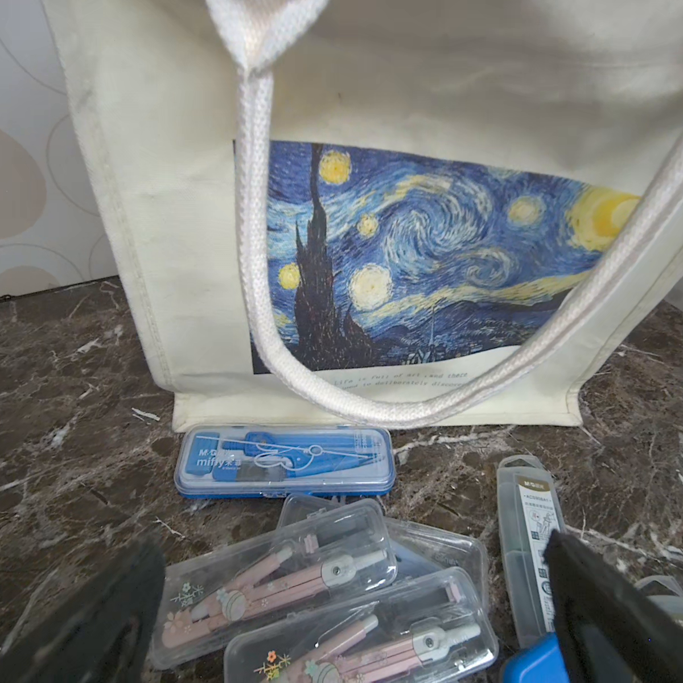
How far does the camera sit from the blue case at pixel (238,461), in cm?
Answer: 27.5 centimeters
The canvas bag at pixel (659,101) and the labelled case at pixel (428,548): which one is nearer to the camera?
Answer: The canvas bag
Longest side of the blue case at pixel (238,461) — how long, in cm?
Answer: 15.6 centimeters
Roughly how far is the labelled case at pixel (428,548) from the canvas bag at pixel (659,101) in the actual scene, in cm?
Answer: 25.2 centimeters
